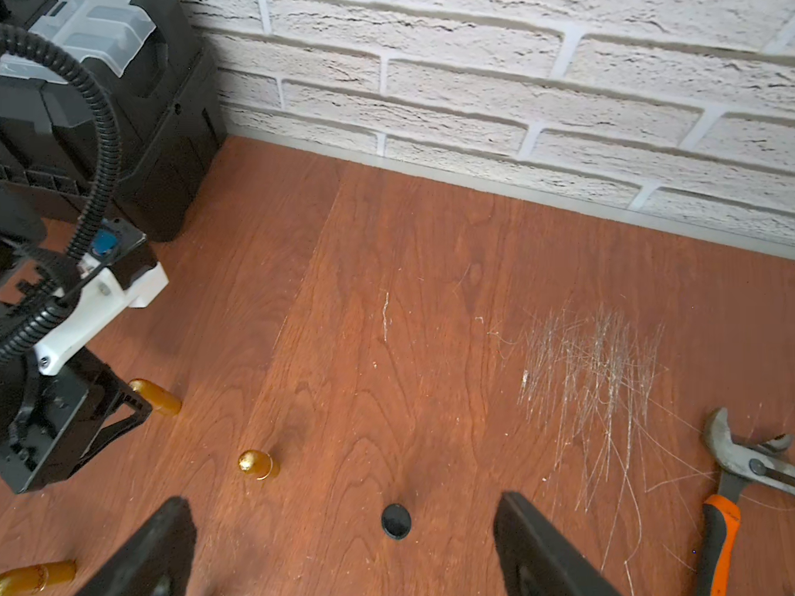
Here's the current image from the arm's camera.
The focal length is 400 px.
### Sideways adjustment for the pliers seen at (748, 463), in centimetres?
right by 32.1

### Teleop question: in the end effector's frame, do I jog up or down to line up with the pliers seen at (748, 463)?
down

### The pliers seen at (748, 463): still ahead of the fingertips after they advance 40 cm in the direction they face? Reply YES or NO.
NO

